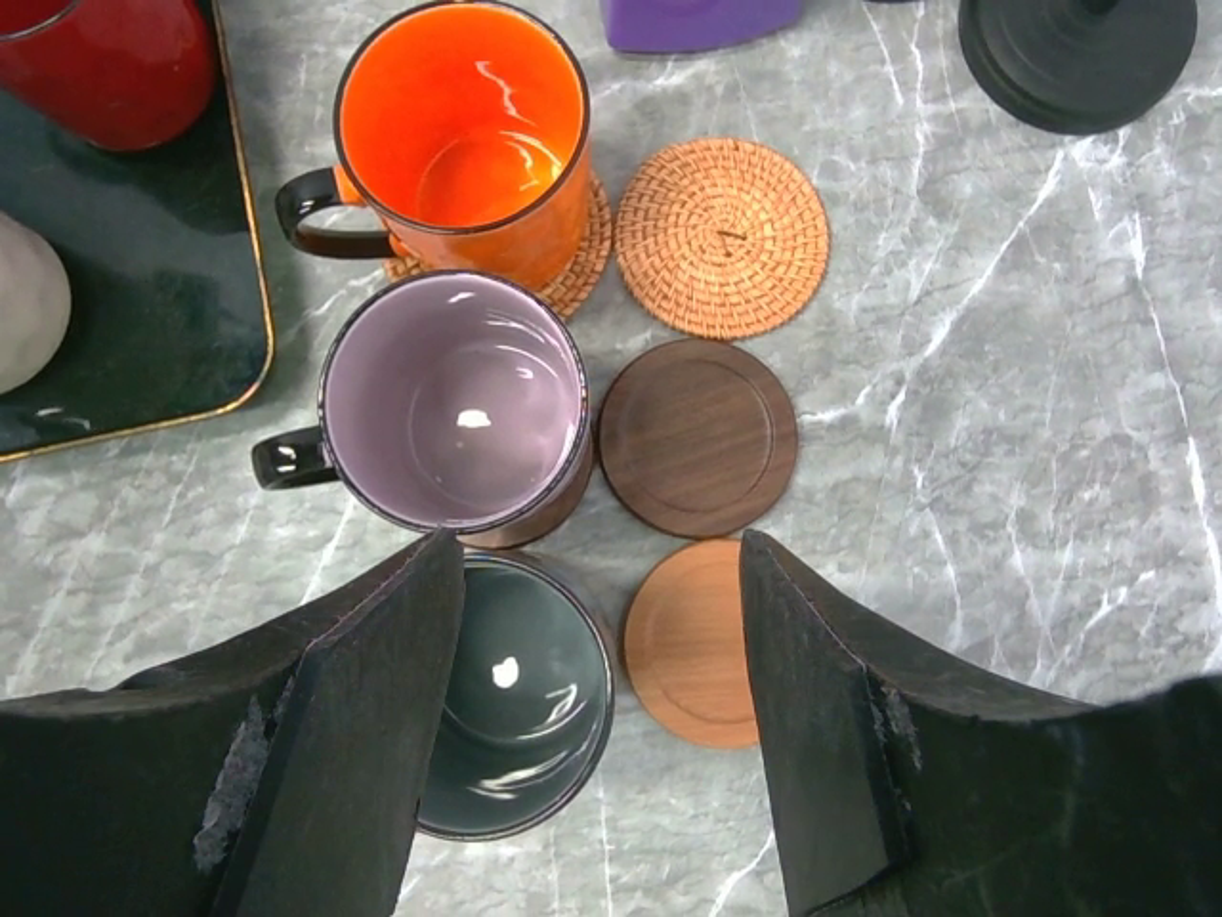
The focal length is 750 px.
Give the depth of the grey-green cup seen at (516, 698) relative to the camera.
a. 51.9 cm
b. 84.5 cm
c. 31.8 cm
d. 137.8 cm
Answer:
c
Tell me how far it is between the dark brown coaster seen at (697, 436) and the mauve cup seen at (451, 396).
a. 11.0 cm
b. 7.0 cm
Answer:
a
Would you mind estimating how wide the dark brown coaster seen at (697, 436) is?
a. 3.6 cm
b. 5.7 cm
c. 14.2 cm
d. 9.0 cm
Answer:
d
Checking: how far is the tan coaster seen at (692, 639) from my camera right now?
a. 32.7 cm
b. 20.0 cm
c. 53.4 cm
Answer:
a
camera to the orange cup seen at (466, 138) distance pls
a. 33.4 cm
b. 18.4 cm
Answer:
a
